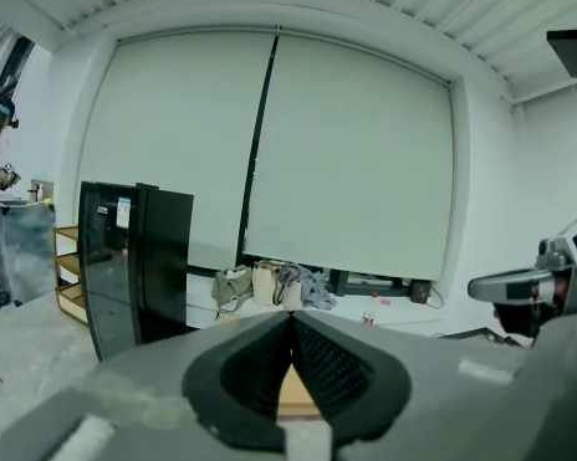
black cabinet pixel = (131, 266)
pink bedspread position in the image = not found
